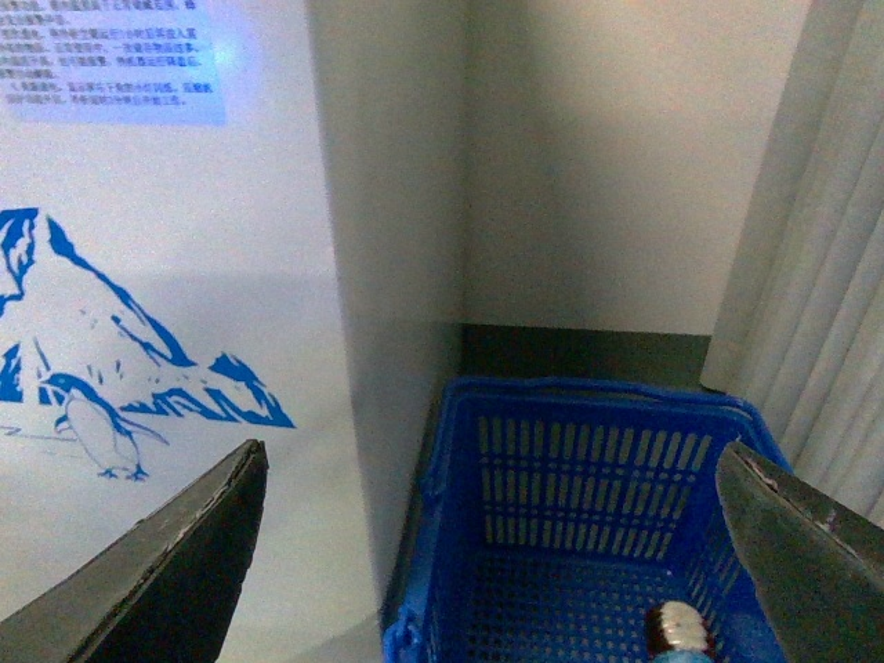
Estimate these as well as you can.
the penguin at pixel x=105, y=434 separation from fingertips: 29 centimeters
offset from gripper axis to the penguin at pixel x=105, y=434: left: 20 centimeters, down: 13 centimeters
